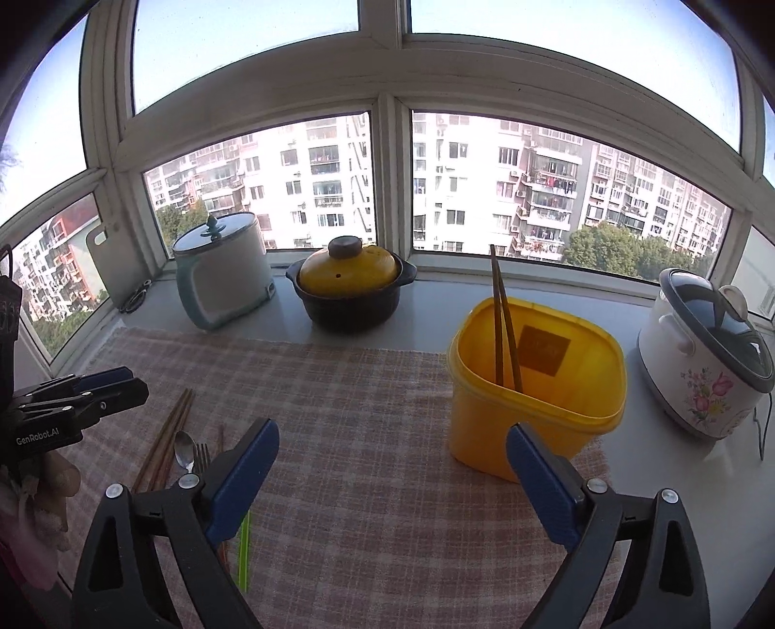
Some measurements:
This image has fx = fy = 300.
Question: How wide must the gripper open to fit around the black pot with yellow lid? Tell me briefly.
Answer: Looks like 15.8 centimeters.

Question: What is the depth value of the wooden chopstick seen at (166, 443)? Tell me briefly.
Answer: The depth is 28.6 centimeters.

